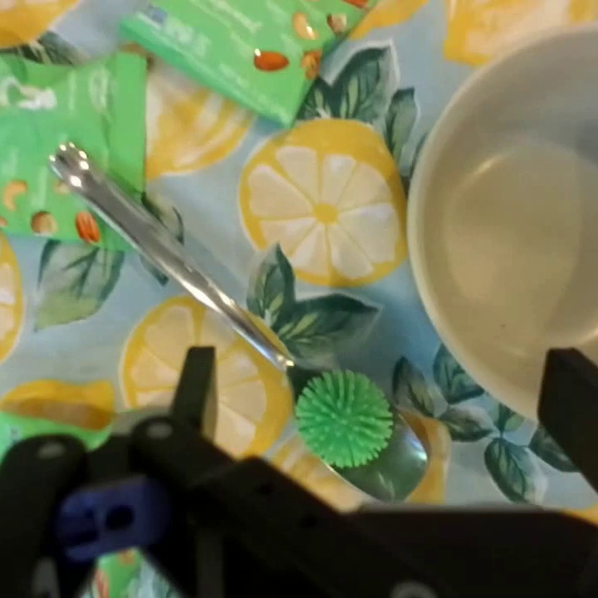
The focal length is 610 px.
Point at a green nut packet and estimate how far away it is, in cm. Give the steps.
Pixel: (20, 133)
Edges: (13, 234), (39, 63)
Span in pixels = √((39 - 13)² + (234 - 63)²) = 173 px
Actual span ≈ 7.6 cm
Distance from the camera = focal length × actual span / span in pixels = 610 × 7.6 / 173 = 26.8 cm
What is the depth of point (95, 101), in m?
0.265
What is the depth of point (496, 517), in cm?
9.5
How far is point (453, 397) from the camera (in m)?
0.271
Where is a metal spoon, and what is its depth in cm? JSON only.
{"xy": [166, 252], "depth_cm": 26.7}
